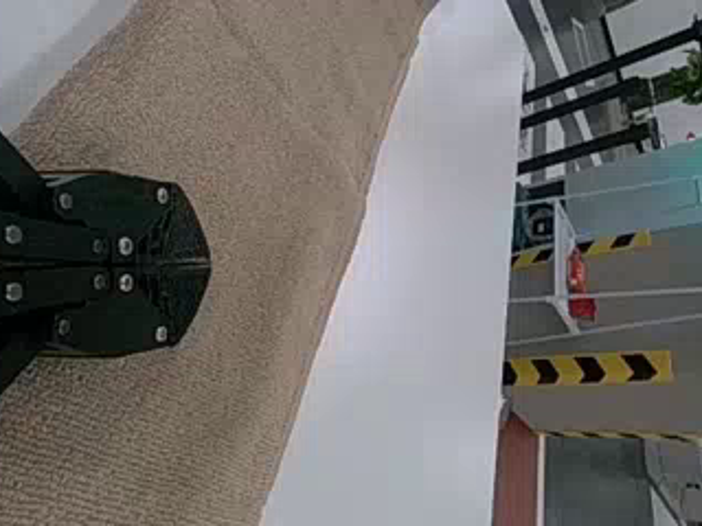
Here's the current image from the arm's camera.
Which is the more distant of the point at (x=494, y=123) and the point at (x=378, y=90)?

point at (x=494, y=123)

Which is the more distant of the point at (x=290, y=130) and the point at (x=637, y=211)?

point at (x=637, y=211)

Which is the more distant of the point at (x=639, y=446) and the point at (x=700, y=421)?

point at (x=639, y=446)

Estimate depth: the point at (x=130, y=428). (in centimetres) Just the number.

18.0

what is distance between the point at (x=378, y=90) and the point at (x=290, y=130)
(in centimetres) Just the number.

13.1

